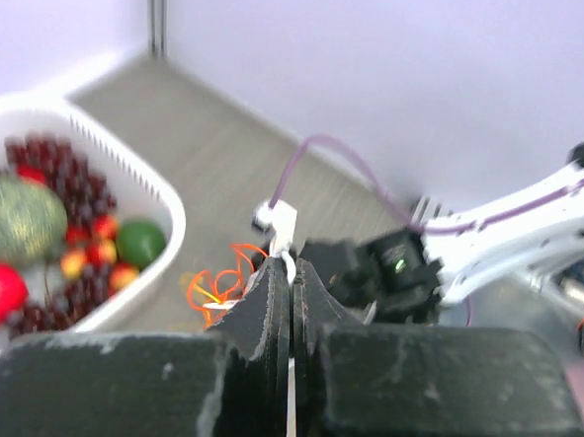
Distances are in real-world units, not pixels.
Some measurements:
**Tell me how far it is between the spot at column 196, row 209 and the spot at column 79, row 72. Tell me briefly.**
Close to 402 mm.

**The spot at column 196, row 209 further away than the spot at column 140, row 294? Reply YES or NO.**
YES

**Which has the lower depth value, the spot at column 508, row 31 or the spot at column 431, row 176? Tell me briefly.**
The spot at column 508, row 31, I think.

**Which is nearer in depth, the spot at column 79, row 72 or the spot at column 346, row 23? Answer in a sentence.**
The spot at column 346, row 23 is closest.

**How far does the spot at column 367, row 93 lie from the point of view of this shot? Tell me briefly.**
Roughly 752 mm.

